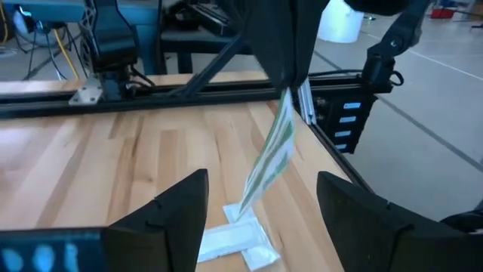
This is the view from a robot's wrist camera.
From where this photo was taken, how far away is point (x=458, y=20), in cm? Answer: 531.6 cm
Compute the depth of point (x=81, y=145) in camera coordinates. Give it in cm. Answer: 39.4 cm
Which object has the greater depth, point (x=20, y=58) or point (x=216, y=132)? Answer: point (x=20, y=58)
